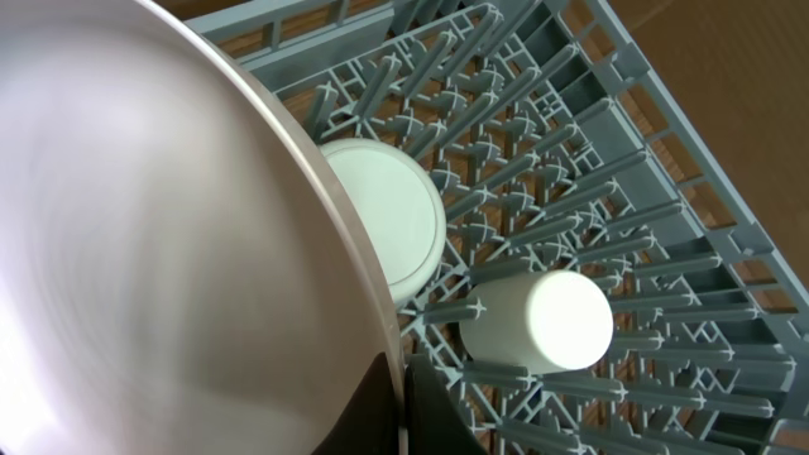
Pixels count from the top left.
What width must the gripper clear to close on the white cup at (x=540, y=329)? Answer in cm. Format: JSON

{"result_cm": 6.0}

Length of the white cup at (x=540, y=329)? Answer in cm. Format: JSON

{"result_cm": 9.8}

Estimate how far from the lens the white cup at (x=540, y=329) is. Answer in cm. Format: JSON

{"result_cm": 23.2}

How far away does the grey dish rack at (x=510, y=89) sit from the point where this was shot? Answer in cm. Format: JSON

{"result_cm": 32.8}

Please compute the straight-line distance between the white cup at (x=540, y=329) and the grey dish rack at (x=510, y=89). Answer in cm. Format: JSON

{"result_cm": 19.4}

